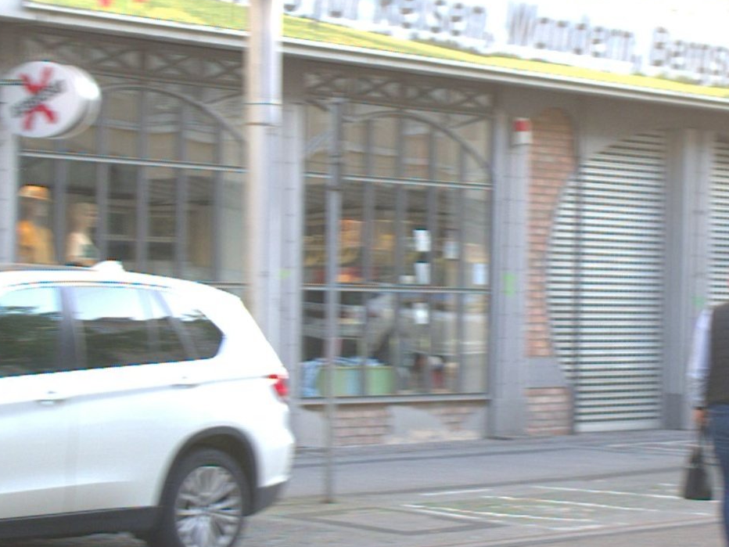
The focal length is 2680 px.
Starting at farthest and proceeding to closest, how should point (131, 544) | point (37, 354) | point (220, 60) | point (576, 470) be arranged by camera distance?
point (576, 470)
point (220, 60)
point (37, 354)
point (131, 544)

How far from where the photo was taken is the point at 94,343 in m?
15.0

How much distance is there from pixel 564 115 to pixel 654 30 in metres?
1.34

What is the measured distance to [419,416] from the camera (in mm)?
26340

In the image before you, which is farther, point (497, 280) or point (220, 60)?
point (497, 280)

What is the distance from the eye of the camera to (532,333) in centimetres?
2763

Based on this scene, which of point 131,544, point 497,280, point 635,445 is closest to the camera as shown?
point 131,544

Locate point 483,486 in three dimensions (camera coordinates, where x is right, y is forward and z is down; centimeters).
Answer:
(103, 2339, 184)

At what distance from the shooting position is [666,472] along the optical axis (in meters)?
25.7

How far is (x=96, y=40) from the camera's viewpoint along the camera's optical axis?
2180cm

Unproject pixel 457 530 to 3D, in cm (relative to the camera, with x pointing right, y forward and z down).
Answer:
(68, 1956, 186)

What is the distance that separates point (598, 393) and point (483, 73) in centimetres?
444

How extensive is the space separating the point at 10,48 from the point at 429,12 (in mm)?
4994

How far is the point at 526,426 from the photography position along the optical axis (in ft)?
90.7

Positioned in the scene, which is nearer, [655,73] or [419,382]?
[419,382]

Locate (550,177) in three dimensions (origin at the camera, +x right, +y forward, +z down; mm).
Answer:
(1924, 27944, -989)

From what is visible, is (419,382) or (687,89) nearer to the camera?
(419,382)

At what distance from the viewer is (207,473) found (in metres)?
15.7

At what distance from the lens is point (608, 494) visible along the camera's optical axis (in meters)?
23.0

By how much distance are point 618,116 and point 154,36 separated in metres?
8.20

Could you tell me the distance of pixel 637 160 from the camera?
29.4m

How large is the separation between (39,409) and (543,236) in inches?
547

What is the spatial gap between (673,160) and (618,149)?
1.69 m
